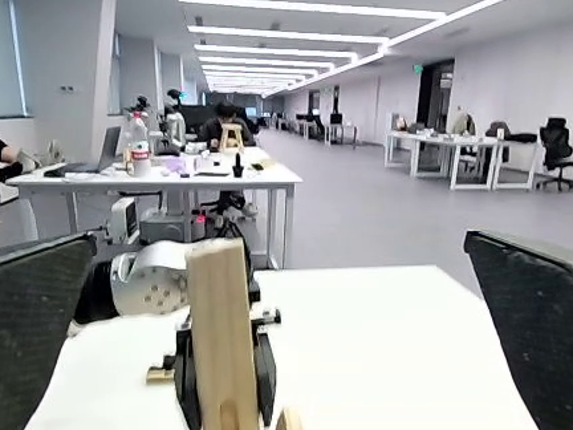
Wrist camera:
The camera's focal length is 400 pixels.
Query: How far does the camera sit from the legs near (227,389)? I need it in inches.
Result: About 9.5in
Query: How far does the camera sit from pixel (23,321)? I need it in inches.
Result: About 2.7in
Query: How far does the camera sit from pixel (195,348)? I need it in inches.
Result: About 9.3in
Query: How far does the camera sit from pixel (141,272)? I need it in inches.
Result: About 13.9in
